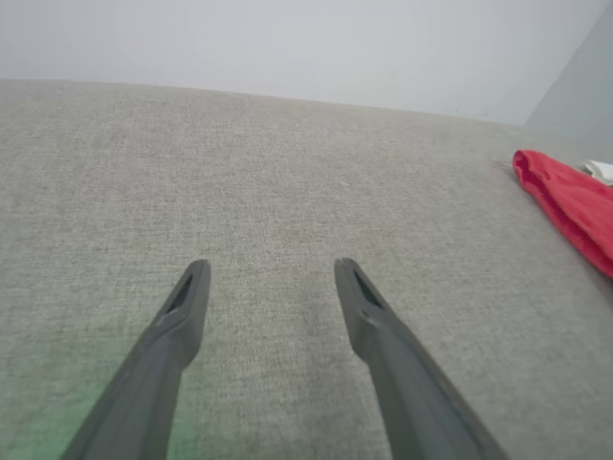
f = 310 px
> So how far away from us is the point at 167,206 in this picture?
14.3 cm
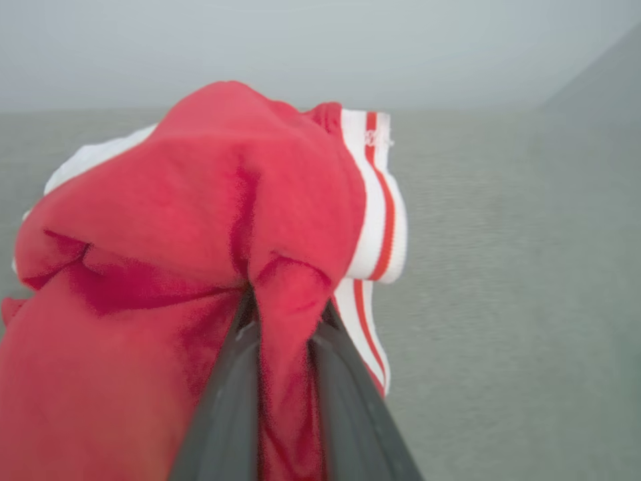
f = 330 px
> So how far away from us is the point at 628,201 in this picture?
43.7 cm
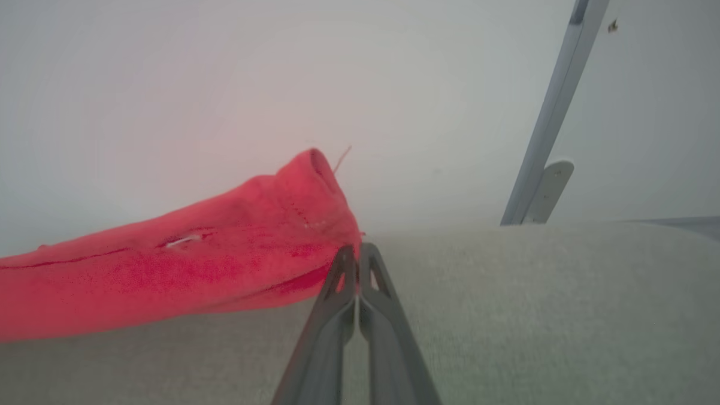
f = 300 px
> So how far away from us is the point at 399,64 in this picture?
29.3 cm
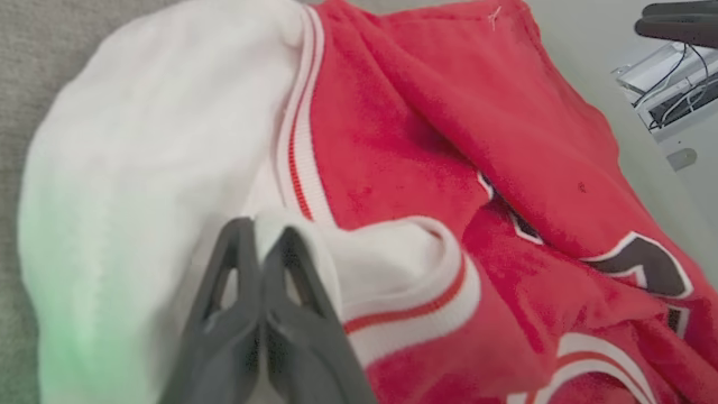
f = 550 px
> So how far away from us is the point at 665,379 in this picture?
27.4 cm
